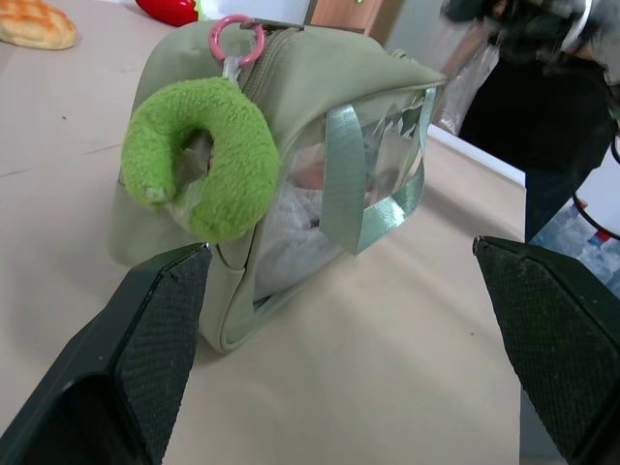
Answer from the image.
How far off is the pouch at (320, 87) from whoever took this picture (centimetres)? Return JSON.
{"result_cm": 16.5}
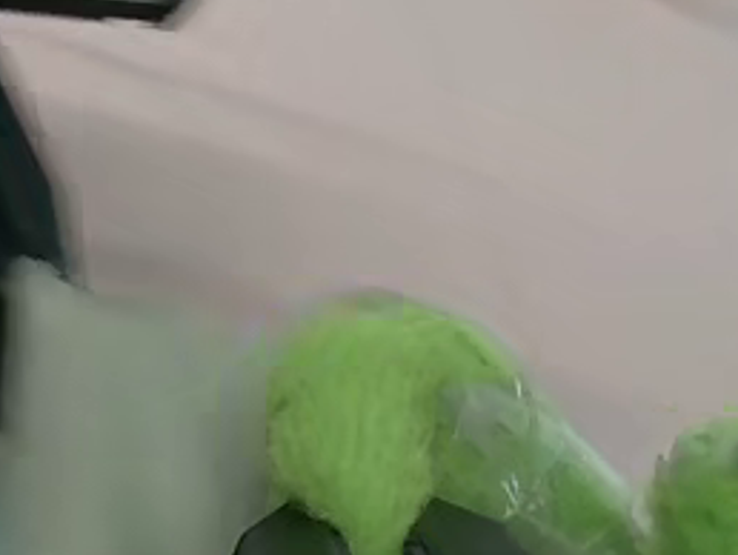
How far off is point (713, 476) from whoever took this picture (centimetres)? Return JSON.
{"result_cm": 10.1}
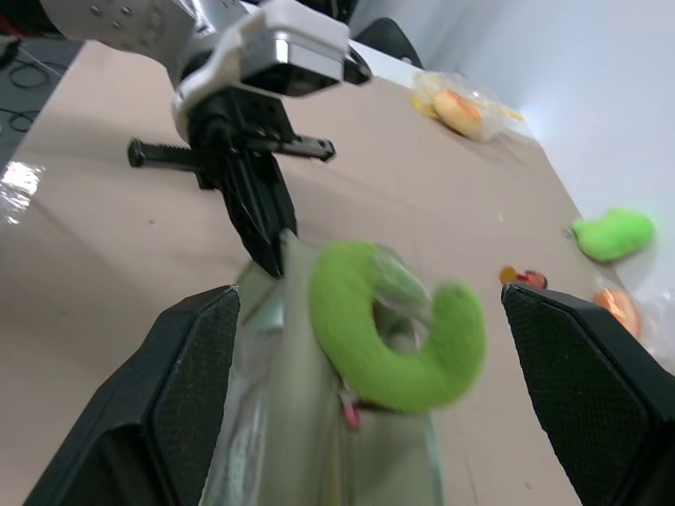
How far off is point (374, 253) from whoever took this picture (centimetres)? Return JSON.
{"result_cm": 15.1}
